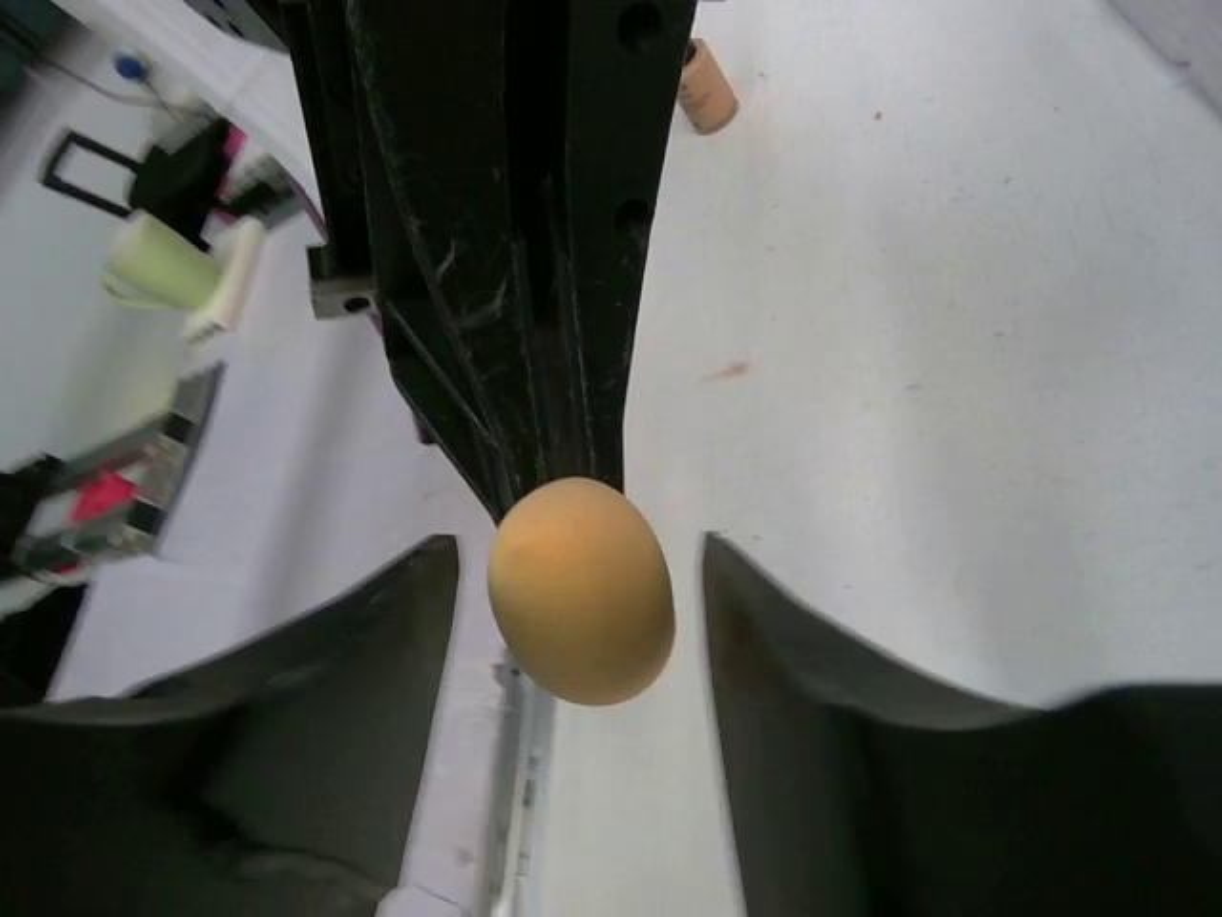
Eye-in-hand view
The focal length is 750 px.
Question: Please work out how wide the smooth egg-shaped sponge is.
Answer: Maybe 0.030m.

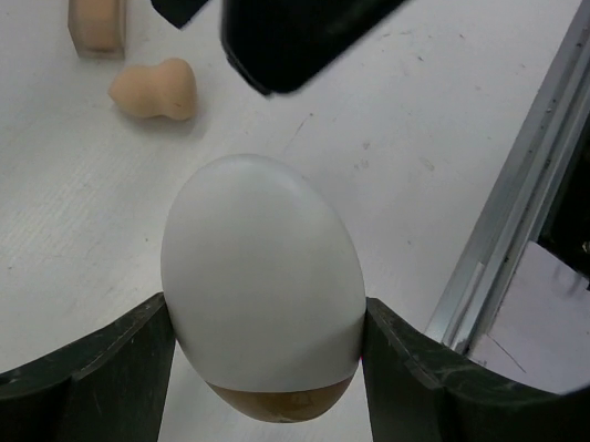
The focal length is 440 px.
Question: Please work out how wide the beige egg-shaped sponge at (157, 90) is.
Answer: Maybe 0.030m.

